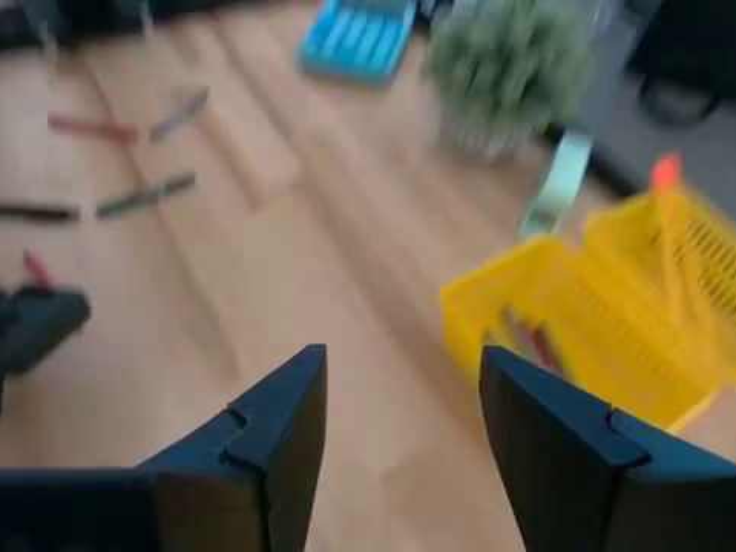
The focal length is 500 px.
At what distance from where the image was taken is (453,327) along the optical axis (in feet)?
1.107

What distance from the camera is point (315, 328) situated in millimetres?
373

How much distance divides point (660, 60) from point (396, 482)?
2306mm

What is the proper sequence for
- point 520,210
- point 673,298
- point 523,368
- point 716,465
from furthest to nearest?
point 520,210
point 673,298
point 523,368
point 716,465

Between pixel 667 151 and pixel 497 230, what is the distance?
182.3 centimetres

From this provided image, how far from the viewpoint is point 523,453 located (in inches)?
3.36

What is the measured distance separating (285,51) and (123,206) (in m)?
0.286

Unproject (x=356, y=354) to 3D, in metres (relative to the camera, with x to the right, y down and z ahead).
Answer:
(-0.008, 0.058, 0.363)

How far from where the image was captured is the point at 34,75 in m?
0.520

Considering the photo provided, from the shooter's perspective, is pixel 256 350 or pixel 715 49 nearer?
pixel 256 350

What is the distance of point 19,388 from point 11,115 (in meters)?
0.302

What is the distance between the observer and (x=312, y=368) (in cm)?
9.1

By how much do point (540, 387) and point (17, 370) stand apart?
9.97 inches

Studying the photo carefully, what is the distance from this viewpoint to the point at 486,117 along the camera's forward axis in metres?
0.424

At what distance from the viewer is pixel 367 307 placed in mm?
389

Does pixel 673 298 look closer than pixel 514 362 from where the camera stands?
No

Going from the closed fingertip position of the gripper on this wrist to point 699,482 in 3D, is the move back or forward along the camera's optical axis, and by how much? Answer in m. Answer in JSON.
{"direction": "back", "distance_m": 0.061}

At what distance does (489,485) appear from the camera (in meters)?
0.317

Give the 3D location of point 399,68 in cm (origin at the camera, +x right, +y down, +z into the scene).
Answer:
(3.7, -24.5, 58.7)

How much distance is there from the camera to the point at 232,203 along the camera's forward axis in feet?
1.444

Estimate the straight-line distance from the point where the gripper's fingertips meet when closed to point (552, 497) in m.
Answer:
0.041

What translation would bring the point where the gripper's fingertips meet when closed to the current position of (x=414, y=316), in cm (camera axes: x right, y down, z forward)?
(2.7, 1.3, 27.8)

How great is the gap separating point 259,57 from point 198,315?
0.350 m

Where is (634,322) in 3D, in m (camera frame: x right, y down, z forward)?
(0.179, 0.032, 0.336)

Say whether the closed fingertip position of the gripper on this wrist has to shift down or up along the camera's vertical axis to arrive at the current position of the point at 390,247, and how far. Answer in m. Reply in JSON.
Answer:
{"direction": "up", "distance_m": 0.043}

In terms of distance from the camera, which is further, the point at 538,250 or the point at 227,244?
the point at 227,244

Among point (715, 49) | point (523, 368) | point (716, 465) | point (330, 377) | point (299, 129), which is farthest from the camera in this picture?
point (715, 49)
